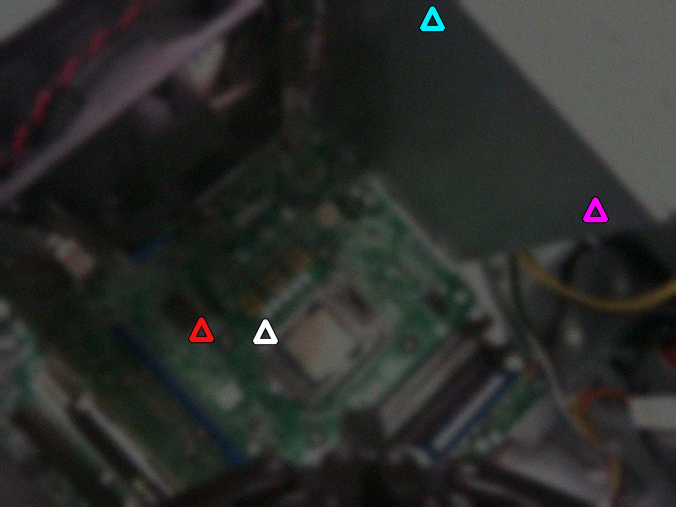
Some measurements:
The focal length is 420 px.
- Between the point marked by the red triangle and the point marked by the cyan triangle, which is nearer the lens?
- the point marked by the cyan triangle
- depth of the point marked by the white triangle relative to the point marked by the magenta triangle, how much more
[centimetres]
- 10.6 centimeters
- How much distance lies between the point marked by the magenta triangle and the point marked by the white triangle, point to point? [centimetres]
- 17.5 centimeters
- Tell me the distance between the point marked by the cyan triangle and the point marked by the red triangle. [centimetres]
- 19.1 centimeters
